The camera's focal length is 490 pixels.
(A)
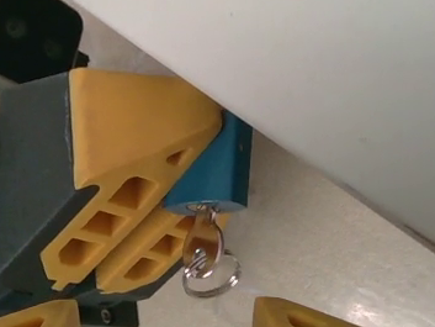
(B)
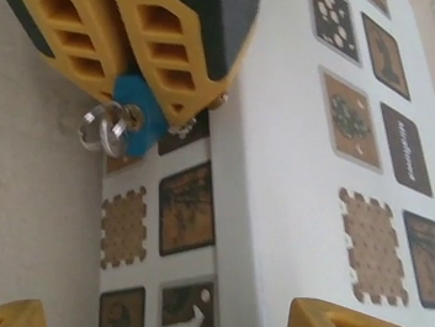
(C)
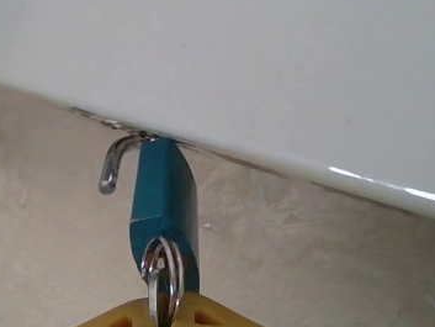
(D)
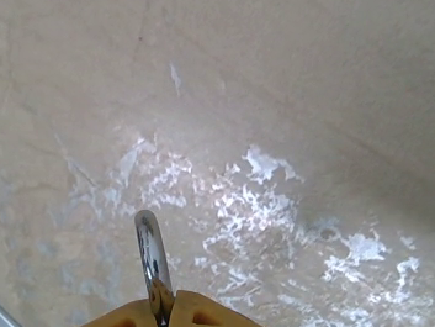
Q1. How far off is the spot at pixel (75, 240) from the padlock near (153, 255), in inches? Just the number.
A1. 4.9

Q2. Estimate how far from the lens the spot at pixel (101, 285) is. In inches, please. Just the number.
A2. 7.7

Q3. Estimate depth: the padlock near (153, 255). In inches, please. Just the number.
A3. 3.3

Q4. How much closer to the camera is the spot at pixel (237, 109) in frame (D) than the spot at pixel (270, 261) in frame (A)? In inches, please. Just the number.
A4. 1.3

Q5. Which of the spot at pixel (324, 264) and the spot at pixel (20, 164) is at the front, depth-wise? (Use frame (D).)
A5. spot at pixel (324, 264)

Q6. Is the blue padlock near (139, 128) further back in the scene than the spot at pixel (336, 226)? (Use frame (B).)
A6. nope

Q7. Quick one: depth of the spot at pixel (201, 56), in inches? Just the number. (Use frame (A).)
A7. 3.7

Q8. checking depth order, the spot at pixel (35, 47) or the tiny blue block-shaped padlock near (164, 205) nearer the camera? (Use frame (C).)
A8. tiny blue block-shaped padlock near (164, 205)

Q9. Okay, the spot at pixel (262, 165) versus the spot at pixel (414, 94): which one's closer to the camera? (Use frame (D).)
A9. spot at pixel (414, 94)

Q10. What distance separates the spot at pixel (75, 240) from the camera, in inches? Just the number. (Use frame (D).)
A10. 7.8

